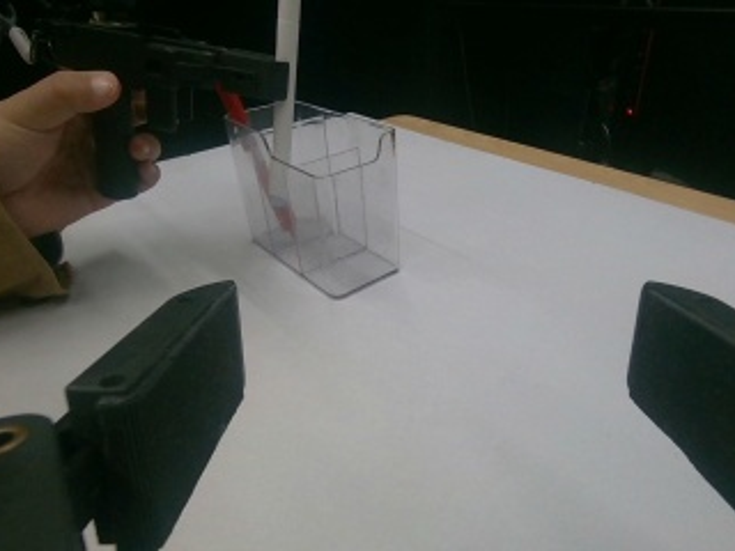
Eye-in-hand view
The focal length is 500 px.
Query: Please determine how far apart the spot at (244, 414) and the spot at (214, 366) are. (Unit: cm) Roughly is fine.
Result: 18 cm
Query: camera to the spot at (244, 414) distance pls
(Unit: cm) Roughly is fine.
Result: 25 cm
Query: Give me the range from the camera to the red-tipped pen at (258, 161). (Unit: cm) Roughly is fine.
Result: 34 cm
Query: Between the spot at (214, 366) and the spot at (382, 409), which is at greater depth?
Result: the spot at (382, 409)
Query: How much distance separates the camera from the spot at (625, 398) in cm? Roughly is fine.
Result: 25 cm
